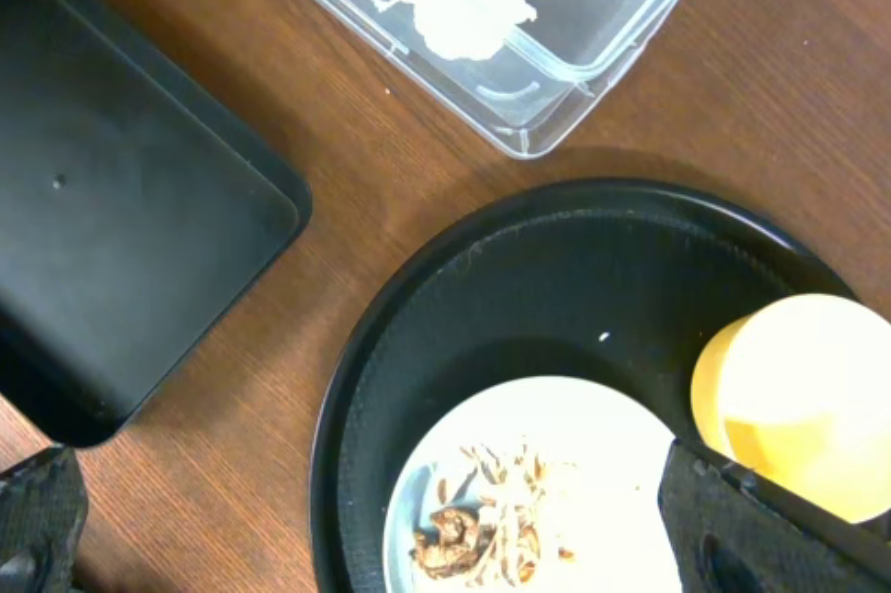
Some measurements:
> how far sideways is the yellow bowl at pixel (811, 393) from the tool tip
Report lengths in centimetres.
25.8 cm to the right
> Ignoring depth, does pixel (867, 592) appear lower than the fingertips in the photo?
yes
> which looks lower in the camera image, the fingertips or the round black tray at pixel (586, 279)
the fingertips
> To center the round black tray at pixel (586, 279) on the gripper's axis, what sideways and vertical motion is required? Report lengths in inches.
5.0 in to the right / 3.8 in down
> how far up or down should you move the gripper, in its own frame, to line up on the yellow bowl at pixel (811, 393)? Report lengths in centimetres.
15.2 cm down
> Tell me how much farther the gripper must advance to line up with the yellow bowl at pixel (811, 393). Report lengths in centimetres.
21.2 cm
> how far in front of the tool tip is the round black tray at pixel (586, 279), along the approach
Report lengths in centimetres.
25.3 cm
